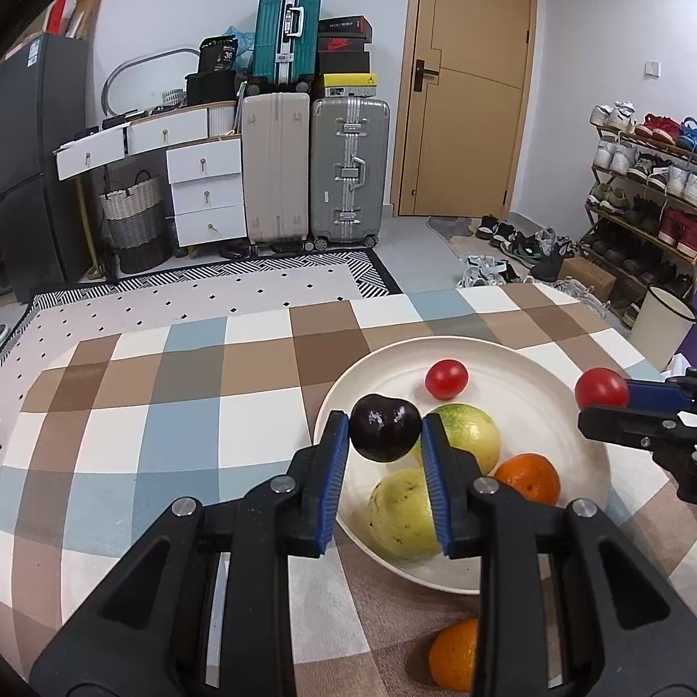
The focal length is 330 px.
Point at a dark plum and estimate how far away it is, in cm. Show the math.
Location: (386, 436)
Endpoints: (378, 463), (390, 397)
Size in the image = sqrt((390 - 378)^2 + (463 - 397)^2) = 67 px
Physical size ≈ 2.5 cm
Distance from the camera = focal length * physical size / size in the image = 330 * 2.5 / 67 = 12.3 cm
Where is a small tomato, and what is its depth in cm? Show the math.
Location: (446, 379)
Endpoints: (431, 394), (462, 363)
Size in the image = sqrt((462 - 431)^2 + (394 - 363)^2) = 44 px
Physical size ≈ 3.2 cm
Distance from the camera = focal length * physical size / size in the image = 330 * 3.2 / 44 = 24.0 cm
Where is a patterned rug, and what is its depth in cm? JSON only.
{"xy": [233, 293], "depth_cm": 117.5}
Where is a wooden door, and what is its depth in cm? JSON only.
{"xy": [466, 108], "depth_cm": 170.5}
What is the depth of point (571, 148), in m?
1.574
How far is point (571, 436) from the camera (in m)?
0.210
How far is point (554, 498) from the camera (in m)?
0.151
